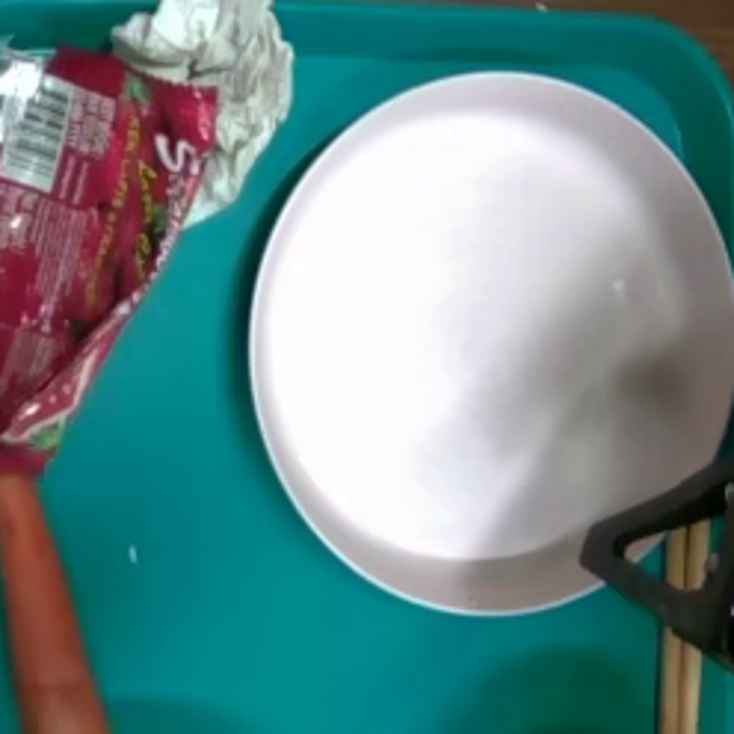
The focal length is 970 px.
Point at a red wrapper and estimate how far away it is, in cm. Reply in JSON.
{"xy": [93, 173], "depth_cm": 29.3}
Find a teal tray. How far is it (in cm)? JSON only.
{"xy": [324, 705], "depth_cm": 35.1}
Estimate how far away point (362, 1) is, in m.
0.320
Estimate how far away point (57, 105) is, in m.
0.286
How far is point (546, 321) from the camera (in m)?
0.355
